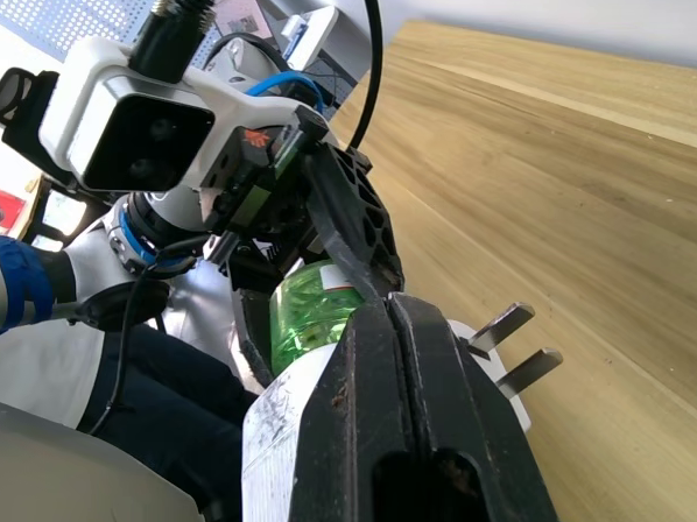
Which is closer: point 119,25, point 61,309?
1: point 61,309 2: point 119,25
1: point 61,309
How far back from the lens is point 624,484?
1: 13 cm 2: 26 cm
2: 26 cm
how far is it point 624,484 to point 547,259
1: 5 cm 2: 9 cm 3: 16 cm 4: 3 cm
3: 16 cm
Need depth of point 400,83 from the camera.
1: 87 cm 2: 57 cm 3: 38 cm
2: 57 cm
